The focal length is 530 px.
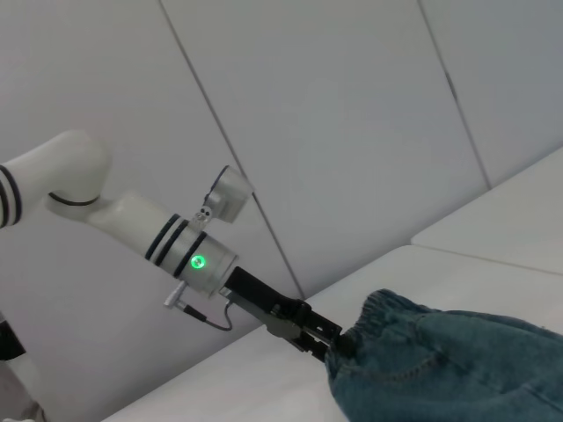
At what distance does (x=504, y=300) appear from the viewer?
0.599 m

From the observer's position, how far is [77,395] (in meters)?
0.831

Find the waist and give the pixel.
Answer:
[387,307]

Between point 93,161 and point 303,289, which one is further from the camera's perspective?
point 303,289

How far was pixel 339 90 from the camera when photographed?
867 millimetres

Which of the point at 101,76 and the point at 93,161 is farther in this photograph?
the point at 101,76

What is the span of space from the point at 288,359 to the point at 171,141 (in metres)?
0.368

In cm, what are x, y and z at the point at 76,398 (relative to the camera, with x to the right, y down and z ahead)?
(-32.6, 28.8, 83.1)

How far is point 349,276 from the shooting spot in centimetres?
88.9

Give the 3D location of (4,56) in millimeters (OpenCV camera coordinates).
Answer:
(-390, -215, 742)

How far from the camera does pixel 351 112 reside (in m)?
0.878

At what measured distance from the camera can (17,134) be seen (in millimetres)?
759

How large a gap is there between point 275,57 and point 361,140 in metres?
0.195

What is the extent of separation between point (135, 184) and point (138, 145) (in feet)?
0.191

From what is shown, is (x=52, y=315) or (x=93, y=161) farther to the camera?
(x=52, y=315)

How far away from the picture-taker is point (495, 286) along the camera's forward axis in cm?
63.8

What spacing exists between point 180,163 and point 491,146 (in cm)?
54.4

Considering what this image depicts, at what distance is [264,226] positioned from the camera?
0.867 metres
